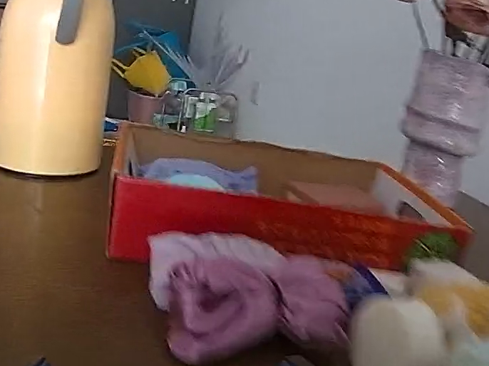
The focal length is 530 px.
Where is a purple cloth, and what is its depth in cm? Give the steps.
Location: (227, 304)
Endpoints: (169, 310), (348, 310)
Span in the image = 348 − 169 = 179 px
Physical span ≈ 11.5 cm
Depth = focal length × physical span / span in the image = 530 × 11.5 / 179 = 34.1 cm
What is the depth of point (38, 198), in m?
0.54
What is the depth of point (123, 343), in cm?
33.0
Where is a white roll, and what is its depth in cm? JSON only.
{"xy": [396, 340], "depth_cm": 29.6}
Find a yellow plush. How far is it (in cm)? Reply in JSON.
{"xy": [467, 296], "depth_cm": 33.7}
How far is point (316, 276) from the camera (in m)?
0.34
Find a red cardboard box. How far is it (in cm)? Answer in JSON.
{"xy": [271, 226], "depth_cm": 42.5}
